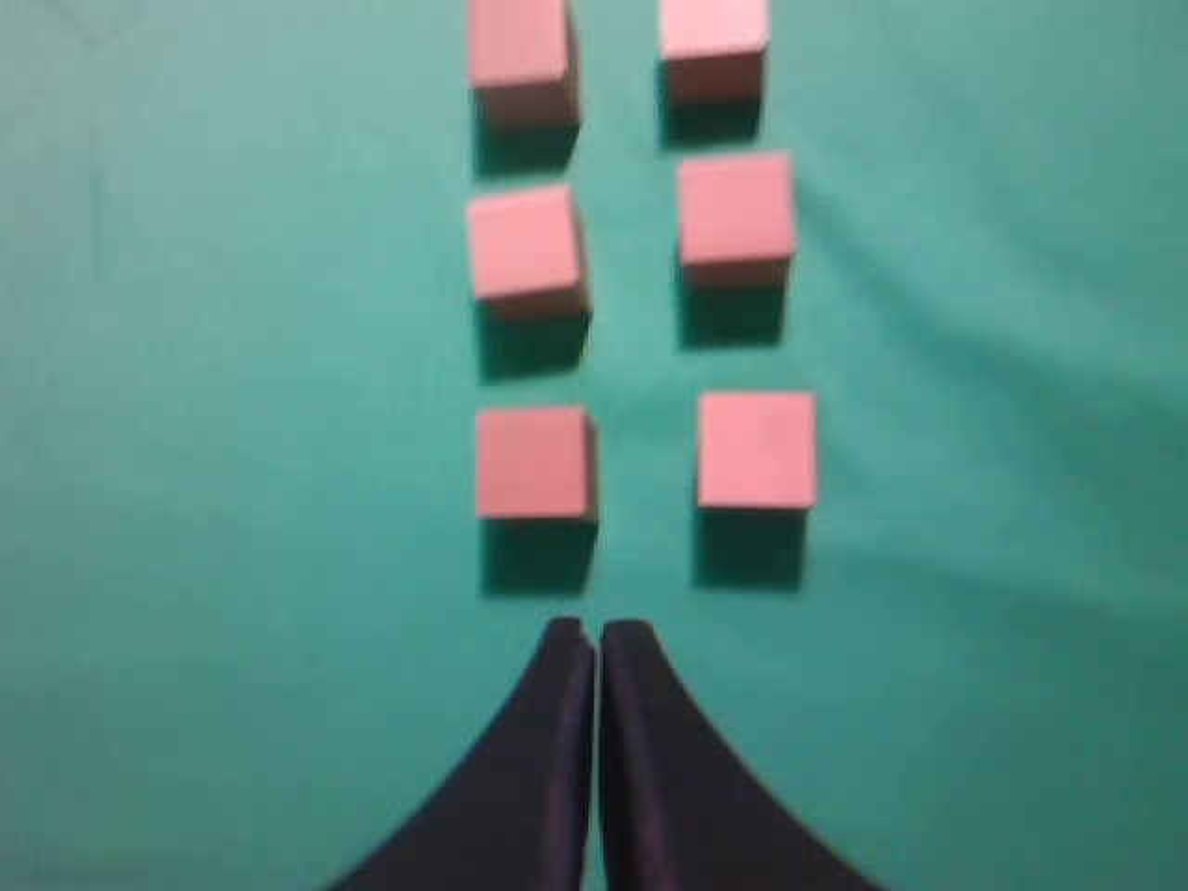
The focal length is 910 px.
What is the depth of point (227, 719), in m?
0.28
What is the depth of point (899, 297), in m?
0.27
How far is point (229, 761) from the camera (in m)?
0.27
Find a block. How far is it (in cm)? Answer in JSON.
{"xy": [756, 437], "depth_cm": 23.8}
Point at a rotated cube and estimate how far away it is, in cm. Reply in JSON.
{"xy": [526, 232], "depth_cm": 25.8}
